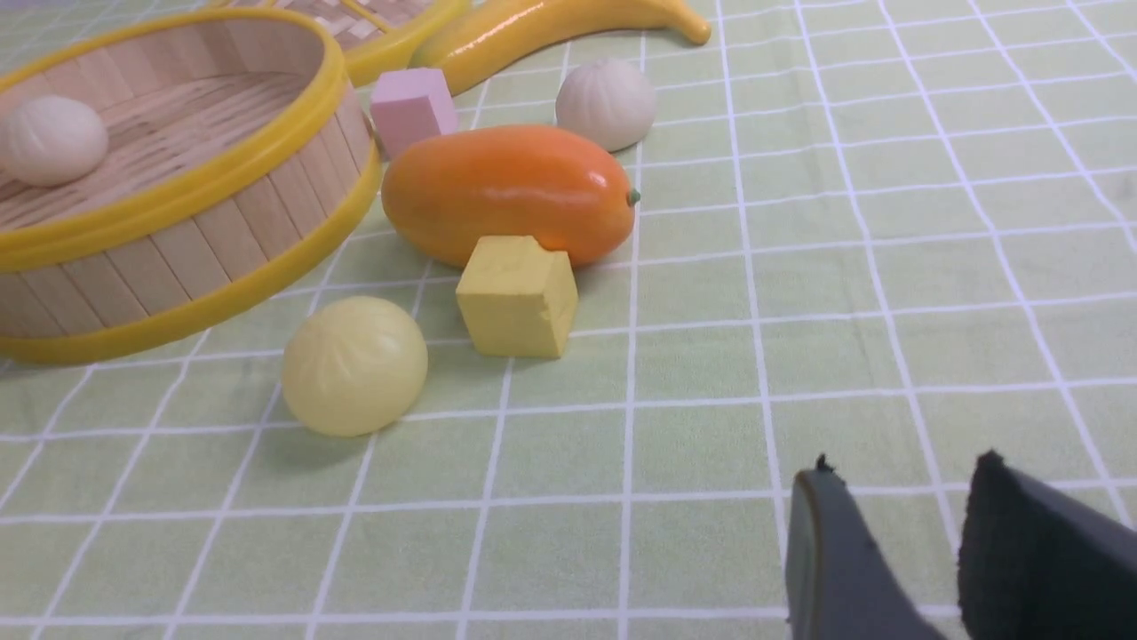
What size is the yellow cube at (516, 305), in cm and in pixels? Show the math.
Real span ≈ 4.7 cm
Endpoints: (513, 357), (520, 237)
Span in pixels = √((520 − 513)² + (357 − 237)²) = 120 px
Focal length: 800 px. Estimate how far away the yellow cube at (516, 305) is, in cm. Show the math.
Distance from the camera = focal length × real span ÷ span in pixels = 800 × 4.7 ÷ 120 = 31.3 cm
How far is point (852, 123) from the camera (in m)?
0.39
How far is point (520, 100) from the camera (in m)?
0.47
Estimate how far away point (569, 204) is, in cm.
30.9
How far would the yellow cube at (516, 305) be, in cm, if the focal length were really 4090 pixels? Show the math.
Distance from the camera = focal length × real span ÷ span in pixels = 4090 × 4.7 ÷ 120 = 160.2 cm
